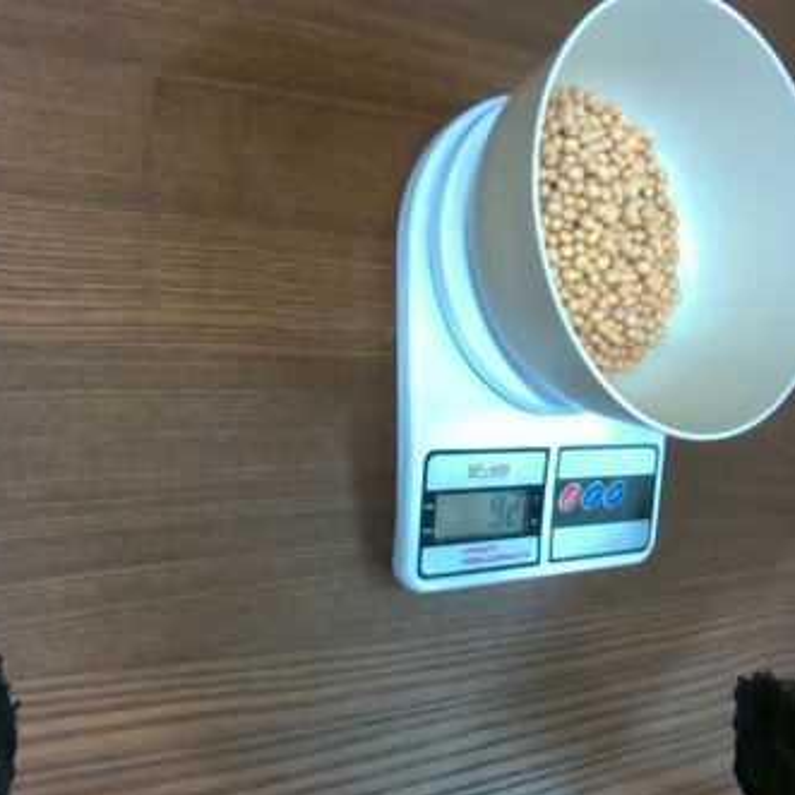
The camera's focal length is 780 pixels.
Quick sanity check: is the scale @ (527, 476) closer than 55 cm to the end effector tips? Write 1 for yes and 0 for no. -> 1
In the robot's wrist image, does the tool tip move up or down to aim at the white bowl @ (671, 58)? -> up
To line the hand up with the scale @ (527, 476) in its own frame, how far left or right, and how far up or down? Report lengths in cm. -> 6.0 cm right and 9.9 cm down
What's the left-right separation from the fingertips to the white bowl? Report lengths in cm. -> 11.3 cm right
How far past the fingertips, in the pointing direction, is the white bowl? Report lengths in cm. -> ~28.1 cm
